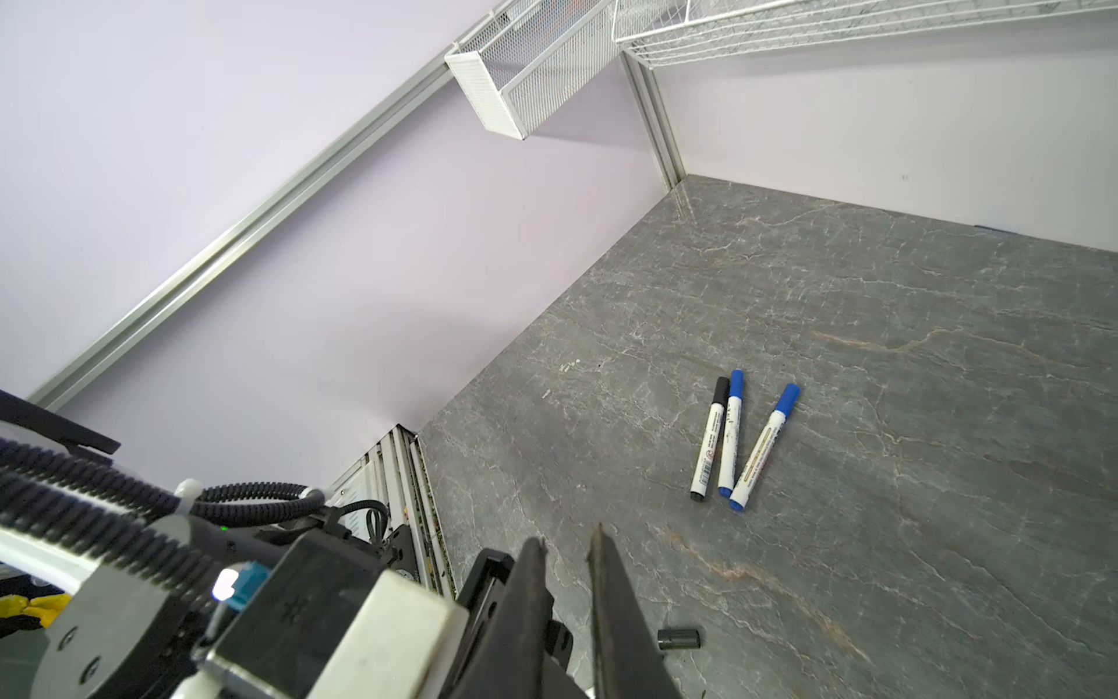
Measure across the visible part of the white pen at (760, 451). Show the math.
Real size ~ 13.9 cm
Edges: (733, 509), (794, 384)
Size in pixels = sqrt((794 - 733)**2 + (509 - 384)**2) = 139 px
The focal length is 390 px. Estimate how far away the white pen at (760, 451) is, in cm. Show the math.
Depth = focal length * real size / size in pixels = 390 * 13.9 / 139 = 39.0 cm
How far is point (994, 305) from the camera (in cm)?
37.5
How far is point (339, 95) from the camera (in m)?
0.518
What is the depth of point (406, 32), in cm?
52.5
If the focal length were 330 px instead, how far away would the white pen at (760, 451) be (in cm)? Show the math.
Depth = focal length * real size / size in pixels = 330 * 13.9 / 139 = 33.0 cm
